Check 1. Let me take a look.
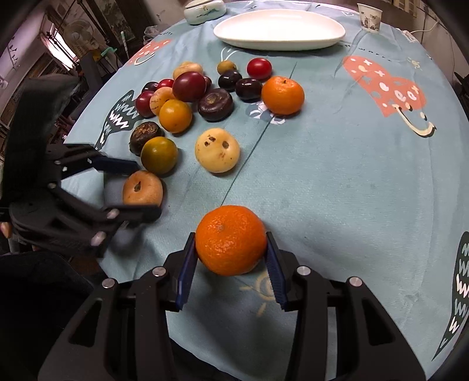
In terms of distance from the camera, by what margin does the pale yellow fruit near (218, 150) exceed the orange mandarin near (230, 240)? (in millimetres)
Compared with the orange mandarin near (230, 240), the pale yellow fruit near (218, 150) is farther from the lens by 43 mm.
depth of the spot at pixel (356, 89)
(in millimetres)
The estimated depth of the spot at pixel (356, 89) from the camera is 160 mm.
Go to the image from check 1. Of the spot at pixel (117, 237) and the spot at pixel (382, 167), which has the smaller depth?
Of the spot at pixel (117, 237) and the spot at pixel (382, 167), the one in front from the camera's view is the spot at pixel (382, 167).
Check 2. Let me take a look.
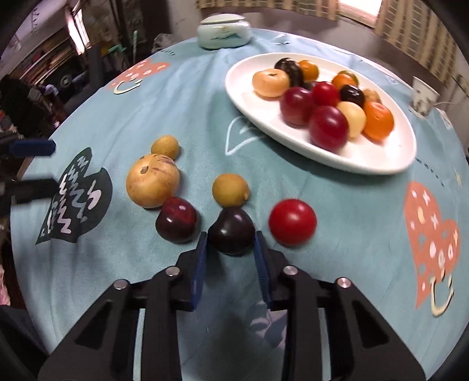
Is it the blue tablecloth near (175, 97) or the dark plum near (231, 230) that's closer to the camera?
The nearer to the camera, of the blue tablecloth near (175, 97) and the dark plum near (231, 230), is the dark plum.
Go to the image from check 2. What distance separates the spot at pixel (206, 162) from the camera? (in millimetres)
The camera is separated from the spot at pixel (206, 162) by 156 mm.
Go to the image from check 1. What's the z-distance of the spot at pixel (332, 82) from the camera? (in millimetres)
Judging by eye, the spot at pixel (332, 82) is 171 mm from the camera.
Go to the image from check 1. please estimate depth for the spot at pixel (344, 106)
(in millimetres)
The spot at pixel (344, 106) appears at a camera distance of 157 mm.
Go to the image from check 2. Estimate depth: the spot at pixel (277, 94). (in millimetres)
The distance from the camera to the spot at pixel (277, 94) comes out to 181 mm.
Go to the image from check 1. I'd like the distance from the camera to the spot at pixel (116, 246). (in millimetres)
The camera is separated from the spot at pixel (116, 246) by 159 mm.
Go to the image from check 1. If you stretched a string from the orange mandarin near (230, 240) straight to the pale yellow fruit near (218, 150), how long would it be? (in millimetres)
The straight-line distance between the orange mandarin near (230, 240) and the pale yellow fruit near (218, 150) is 73 mm.
